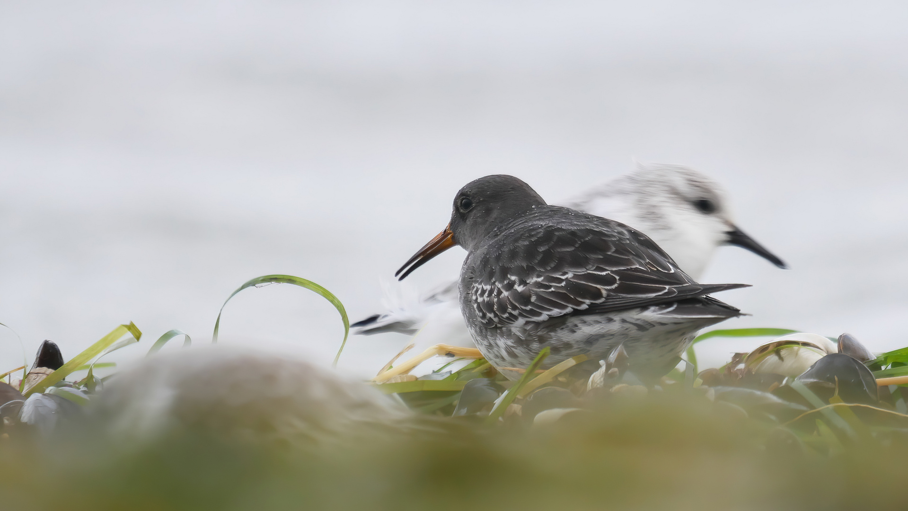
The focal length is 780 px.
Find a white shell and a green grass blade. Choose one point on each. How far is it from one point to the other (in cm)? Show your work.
White shell: at (795, 355), depth ≈ 36.3 cm
Green grass blade: at (301, 284), depth ≈ 35.8 cm
Offset across the image ≈ 23.0 cm
Depth offset = 36.3 − 35.8 = 0.5 cm
Straight-line distance = √(offset across the image² + depth offset²) = √(23.0² + 0.5²) = 23.0 cm
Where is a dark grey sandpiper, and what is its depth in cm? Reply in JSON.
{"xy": [568, 283], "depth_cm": 35.2}
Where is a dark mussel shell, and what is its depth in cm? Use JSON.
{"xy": [841, 379], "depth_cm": 30.6}
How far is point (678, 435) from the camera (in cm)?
21.9
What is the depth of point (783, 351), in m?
0.367
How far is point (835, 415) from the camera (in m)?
0.271
